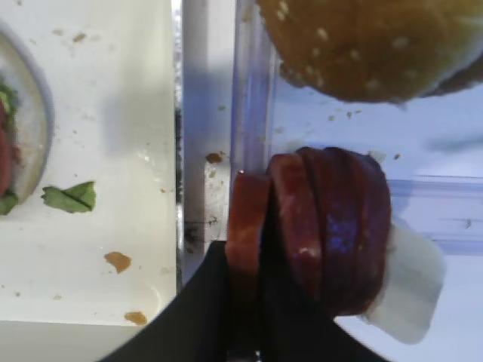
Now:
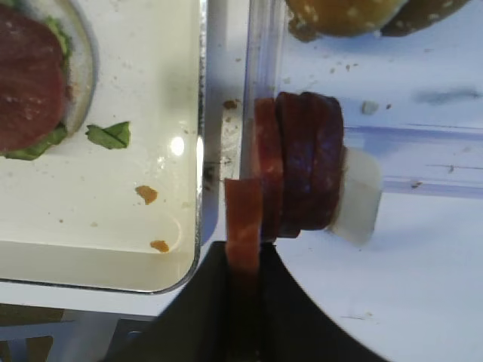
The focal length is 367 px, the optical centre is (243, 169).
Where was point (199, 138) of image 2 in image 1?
[178, 206]
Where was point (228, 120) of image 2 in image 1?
[212, 175]
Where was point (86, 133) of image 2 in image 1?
[42, 196]
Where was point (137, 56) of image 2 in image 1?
[101, 106]
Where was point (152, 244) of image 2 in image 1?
[126, 316]
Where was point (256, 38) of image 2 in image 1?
[243, 83]
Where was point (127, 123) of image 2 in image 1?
[92, 183]
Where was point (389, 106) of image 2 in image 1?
[397, 156]
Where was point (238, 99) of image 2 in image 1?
[223, 152]
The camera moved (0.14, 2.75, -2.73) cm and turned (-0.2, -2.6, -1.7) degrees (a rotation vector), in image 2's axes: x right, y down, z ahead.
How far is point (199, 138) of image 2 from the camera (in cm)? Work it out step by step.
Same point in image 1: (178, 206)
Lens distortion: small
Without the rotation = (178, 206) rotated by (0.2, 2.6, 1.7) degrees = (194, 203)
Disparity in y = 203 - 138 = 65 px
Pixels from centre = 203 - 169 = 34 px
Depth = (focal length * move down - pixels from centre * move ahead) / disparity = (367 * 2.75 - 34 * (-2.73)) / 65 = (1009.25 - (-92.82)) / 65 = 1102.07 / 65 = 17.0 cm
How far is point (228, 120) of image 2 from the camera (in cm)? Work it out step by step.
Same point in image 1: (212, 175)
Lens distortion: small
Without the rotation = (212, 175) rotated by (0.2, 2.6, 1.7) degrees = (229, 173)
Disparity in y = 173 - 120 = 53 px
Pixels from centre = 173 - 169 = 4 px
Depth = (focal length * move down - pixels from centre * move ahead) / disparity = (367 * 2.75 - 4 * (-2.73)) / 53 = (1009.25 - (-10.92)) / 53 = 1020.17 / 53 = 19.2 cm
